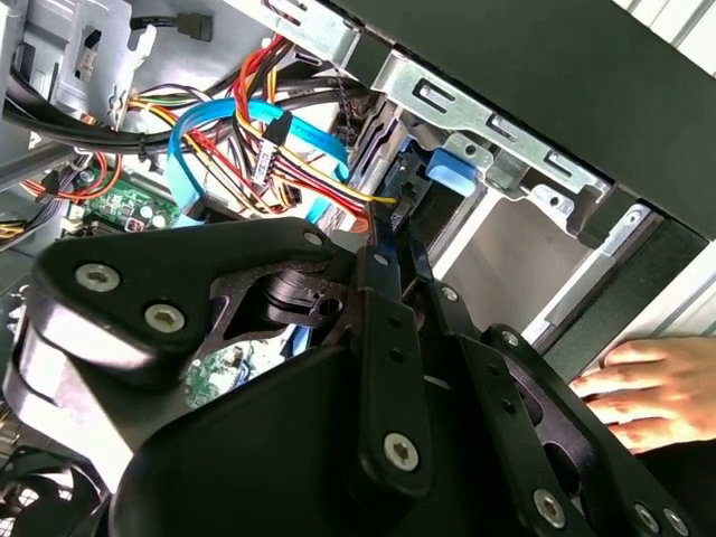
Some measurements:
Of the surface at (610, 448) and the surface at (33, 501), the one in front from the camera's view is the surface at (610, 448).
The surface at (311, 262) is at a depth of 11 centimetres.
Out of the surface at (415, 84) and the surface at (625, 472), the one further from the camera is the surface at (415, 84).
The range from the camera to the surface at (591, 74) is 12 centimetres.
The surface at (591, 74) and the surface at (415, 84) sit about 5 centimetres from each other.
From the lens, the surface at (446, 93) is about 13 centimetres away.
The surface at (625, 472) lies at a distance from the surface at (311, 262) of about 8 centimetres.
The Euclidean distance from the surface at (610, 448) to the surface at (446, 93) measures 10 centimetres.
